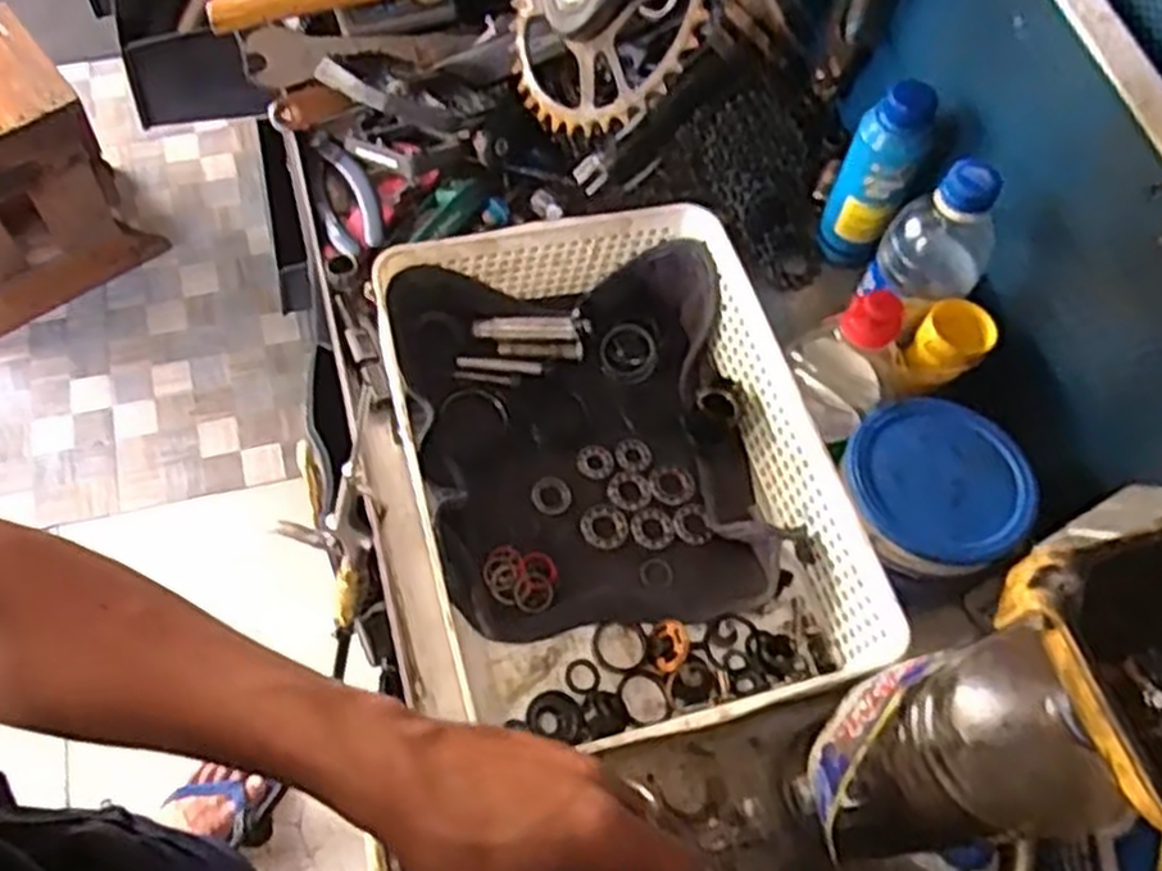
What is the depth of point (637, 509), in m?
0.570
